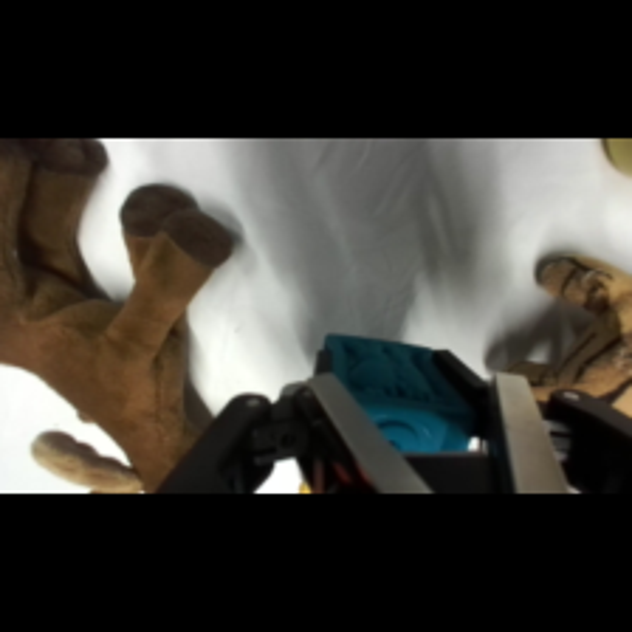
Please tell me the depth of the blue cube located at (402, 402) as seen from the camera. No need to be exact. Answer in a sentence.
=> The z-distance from the camera to the blue cube located at (402, 402) is 12 cm.
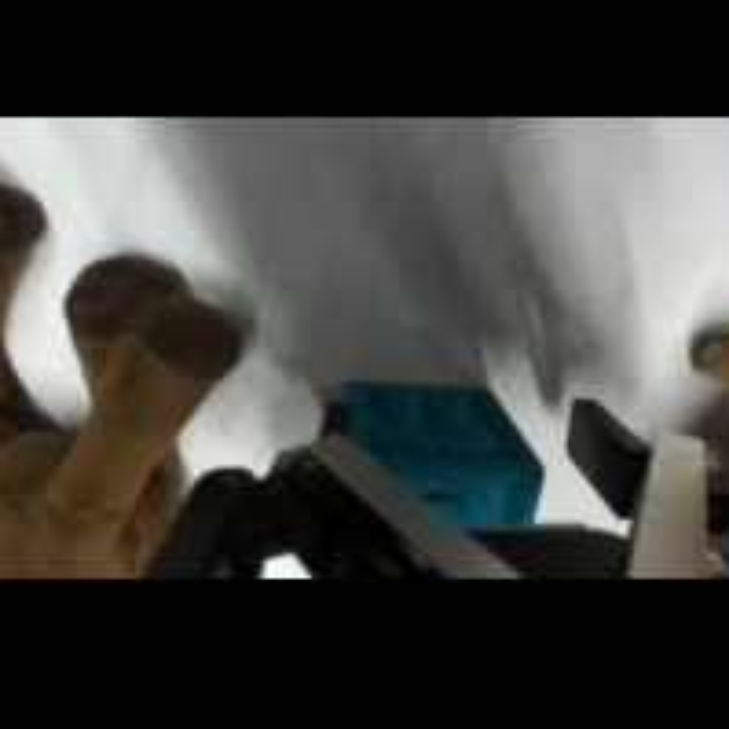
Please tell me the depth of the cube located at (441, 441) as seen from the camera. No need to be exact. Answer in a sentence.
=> The z-distance from the camera to the cube located at (441, 441) is 13 cm.
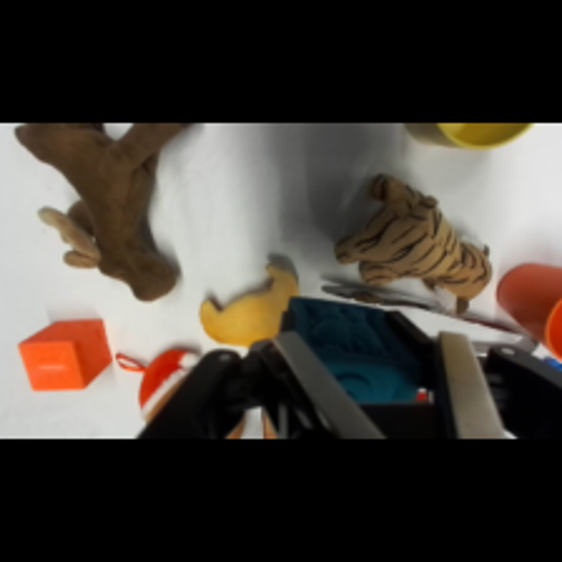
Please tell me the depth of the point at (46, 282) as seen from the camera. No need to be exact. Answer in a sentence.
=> The z-distance from the camera to the point at (46, 282) is 33 cm.
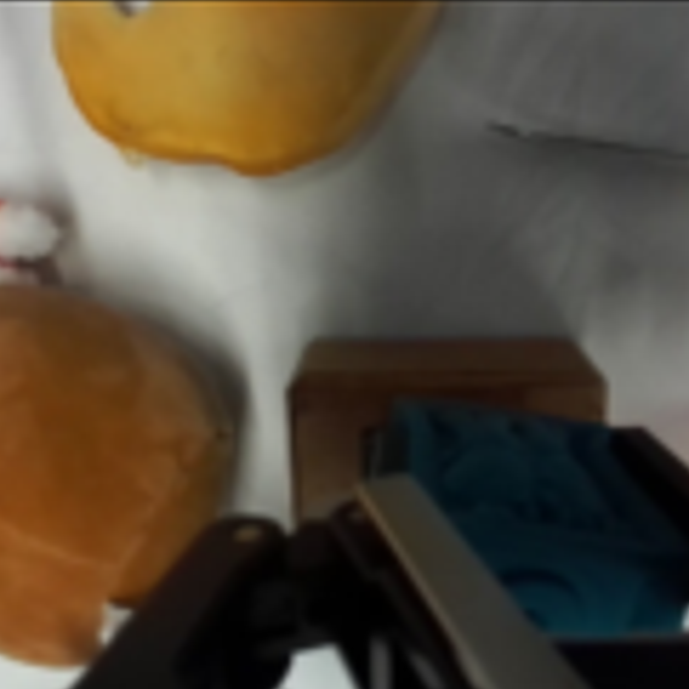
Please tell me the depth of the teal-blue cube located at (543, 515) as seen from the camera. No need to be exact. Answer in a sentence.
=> The z-distance from the camera to the teal-blue cube located at (543, 515) is 12 cm.
